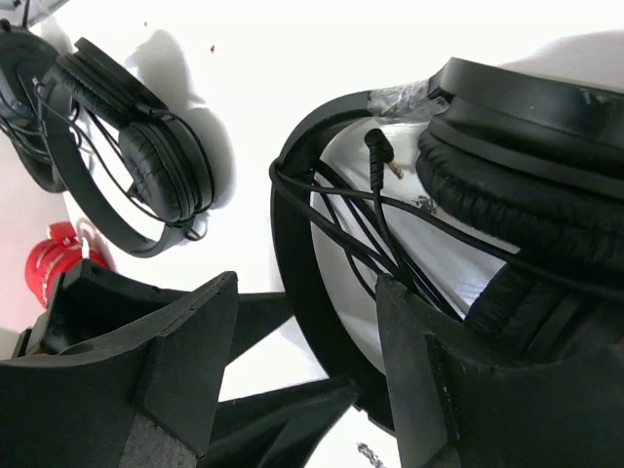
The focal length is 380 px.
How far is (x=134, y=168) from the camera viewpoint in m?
0.253

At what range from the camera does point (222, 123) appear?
239mm

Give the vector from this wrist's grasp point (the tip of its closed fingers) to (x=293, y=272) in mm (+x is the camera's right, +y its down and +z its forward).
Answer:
(-8, 3, 58)

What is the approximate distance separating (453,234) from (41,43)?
432 millimetres

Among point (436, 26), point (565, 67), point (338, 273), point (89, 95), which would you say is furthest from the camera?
point (89, 95)

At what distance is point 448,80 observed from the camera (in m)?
0.095

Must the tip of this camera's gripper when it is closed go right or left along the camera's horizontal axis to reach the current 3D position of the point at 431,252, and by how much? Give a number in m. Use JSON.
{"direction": "right", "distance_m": 0.053}

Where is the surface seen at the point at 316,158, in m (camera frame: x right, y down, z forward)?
(-0.002, -0.035, 0.182)

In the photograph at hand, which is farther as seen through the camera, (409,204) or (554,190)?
(409,204)

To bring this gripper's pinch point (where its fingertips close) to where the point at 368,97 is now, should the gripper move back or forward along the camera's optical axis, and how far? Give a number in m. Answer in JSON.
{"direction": "back", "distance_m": 0.021}

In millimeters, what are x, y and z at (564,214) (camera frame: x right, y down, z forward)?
(46, -3, 72)

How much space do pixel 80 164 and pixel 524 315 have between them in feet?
1.242

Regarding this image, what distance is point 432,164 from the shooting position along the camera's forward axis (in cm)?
9.2

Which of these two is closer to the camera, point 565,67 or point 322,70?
point 565,67

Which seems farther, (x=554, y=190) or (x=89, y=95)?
(x=89, y=95)

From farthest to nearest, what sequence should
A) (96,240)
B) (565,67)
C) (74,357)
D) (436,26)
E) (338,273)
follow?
1. (96,240)
2. (338,273)
3. (436,26)
4. (565,67)
5. (74,357)

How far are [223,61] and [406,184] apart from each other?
136 mm

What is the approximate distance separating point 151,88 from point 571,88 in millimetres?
292

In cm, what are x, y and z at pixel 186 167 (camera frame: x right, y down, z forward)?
(-8.1, -3.9, 23.2)

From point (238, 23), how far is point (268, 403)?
0.621ft

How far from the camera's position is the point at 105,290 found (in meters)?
0.184

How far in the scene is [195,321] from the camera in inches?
3.93

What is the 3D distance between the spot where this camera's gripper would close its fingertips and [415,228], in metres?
0.054

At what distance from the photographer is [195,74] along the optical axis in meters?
0.245

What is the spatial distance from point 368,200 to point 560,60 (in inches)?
3.52

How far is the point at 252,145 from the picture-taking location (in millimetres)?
226

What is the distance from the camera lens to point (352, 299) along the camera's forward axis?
0.673 feet
